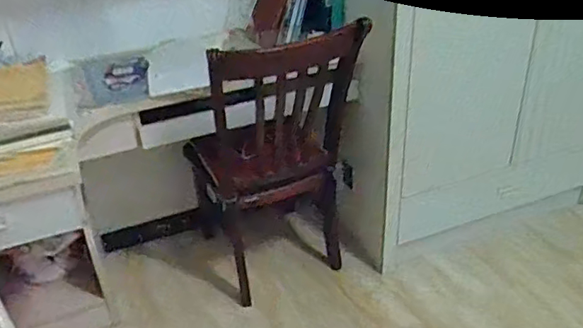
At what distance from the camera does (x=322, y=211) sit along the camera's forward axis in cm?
211.8

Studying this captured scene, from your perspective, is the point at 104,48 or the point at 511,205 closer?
the point at 104,48

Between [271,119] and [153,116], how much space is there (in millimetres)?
344

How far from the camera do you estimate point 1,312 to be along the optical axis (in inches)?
47.35

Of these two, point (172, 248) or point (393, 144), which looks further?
point (172, 248)

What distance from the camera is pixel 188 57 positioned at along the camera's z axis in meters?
2.020

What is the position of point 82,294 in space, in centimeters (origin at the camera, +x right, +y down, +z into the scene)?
(-71.9, 44.9, 192.6)

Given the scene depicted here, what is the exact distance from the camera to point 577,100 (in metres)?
2.052

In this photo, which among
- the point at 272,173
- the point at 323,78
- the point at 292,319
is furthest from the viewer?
the point at 292,319

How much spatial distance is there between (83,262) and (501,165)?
152.6 centimetres

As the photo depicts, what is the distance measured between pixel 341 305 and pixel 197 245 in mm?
645

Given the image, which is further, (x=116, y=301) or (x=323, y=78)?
(x=116, y=301)

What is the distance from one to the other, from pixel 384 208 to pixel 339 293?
13.83 inches

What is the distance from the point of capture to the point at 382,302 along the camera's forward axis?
6.515ft

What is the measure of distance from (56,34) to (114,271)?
889 mm

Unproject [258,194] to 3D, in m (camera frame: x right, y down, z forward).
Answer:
(-0.108, 0.101, 1.845)

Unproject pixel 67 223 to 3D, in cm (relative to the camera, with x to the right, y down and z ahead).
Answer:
(-54.5, 14.4, 136.5)

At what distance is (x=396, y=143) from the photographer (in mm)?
1892

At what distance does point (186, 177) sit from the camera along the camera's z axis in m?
2.230

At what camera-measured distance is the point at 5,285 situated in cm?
185.6

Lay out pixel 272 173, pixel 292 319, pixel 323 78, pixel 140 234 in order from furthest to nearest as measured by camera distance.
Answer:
pixel 140 234 > pixel 292 319 > pixel 272 173 > pixel 323 78

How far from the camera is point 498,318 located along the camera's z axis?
6.243 feet

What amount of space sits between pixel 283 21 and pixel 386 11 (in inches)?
13.54
